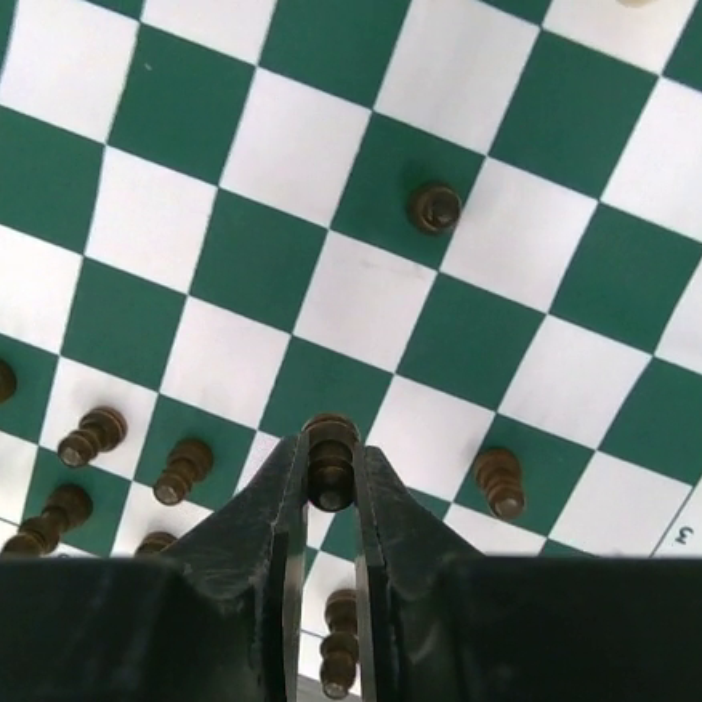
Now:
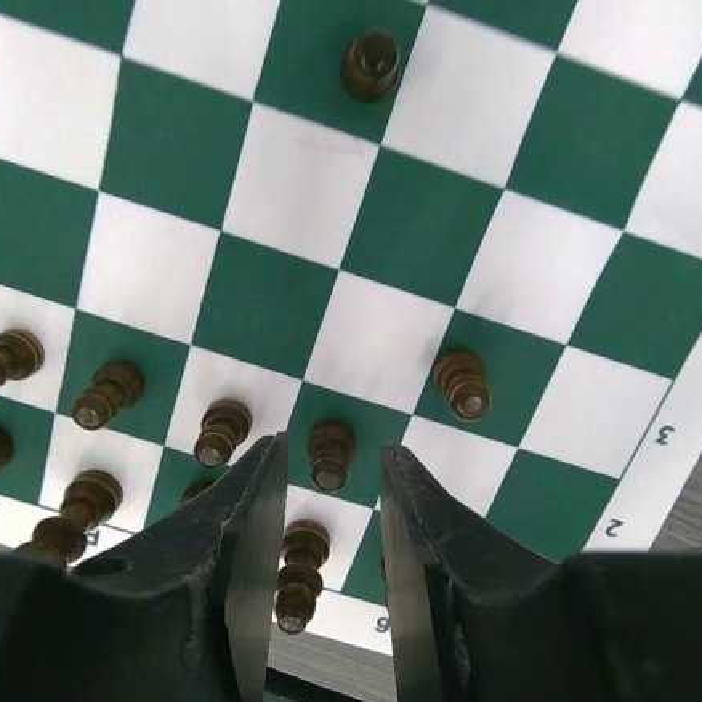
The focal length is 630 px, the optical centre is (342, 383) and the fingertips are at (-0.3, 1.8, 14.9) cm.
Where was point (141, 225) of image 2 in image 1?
[222, 326]
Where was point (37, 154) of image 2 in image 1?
[137, 262]
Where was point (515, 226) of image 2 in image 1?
[554, 346]
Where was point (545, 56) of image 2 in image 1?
[589, 204]
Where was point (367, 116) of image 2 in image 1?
[428, 245]
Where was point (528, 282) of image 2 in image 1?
[563, 395]
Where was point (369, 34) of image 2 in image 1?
[436, 191]
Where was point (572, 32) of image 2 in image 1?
[614, 185]
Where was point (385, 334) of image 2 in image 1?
[432, 431]
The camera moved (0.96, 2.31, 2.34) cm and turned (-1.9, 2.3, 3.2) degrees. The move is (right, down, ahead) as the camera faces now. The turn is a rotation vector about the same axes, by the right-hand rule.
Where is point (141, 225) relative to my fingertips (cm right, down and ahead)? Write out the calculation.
Match in image 1: (222, 326)
Lens distortion: small
Corrected for the turn = (222, 326) rotated by (1.9, -2.3, -3.2) degrees = (191, 312)
Parallax in y = 312 - 225 = 87 px
Pixels from centre = 312 - 383 = -71 px
Depth = (focal length * move down - pixels from centre * move ahead) / parallax = (630 * 2.31 - (-71) * 2.34) / 87 = (1455.3 - (-166.14)) / 87 = 1621.44 / 87 = 18.6 cm
Right of the camera = (x - centre x) * depth / focal length = (141 - 342) * 18.6 / 630 = -5.9 cm
Down from the camera = (y - centre y) * depth / focal length = (225 - 383) * 18.6 / 630 = -4.7 cm
From the fingertips = (right, down, depth) - fingertips = (-5.9, -4.7, 18.6) - (-0.3, 1.8, 14.9) = (-5.6, -6.5, 3.7) cm
Would closing now pinch that exact spot? no
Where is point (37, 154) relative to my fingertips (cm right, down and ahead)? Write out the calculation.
Match in image 1: (137, 262)
Lens distortion: small
Corrected for the turn = (137, 262) rotated by (1.9, -2.3, -3.2) degrees = (100, 251)
Parallax in y = 251 - 154 = 97 px
Pixels from centre = 251 - 383 = -132 px
Depth = (focal length * move down - pixels from centre * move ahead) / parallax = (630 * 2.31 - (-132) * 2.34) / 97 = (1455.3 - (-308.88)) / 97 = 1764.18 / 97 = 18.2 cm
Right of the camera = (x - centre x) * depth / focal length = (37 - 342) * 18.2 / 630 = -8.8 cm
Down from the camera = (y - centre y) * depth / focal length = (154 - 383) * 18.2 / 630 = -6.6 cm
From the fingertips = (right, down, depth) - fingertips = (-8.8, -6.6, 18.2) - (-0.3, 1.8, 14.9) = (-8.5, -8.4, 3.3) cm
Would closing now pinch that exact spot? no
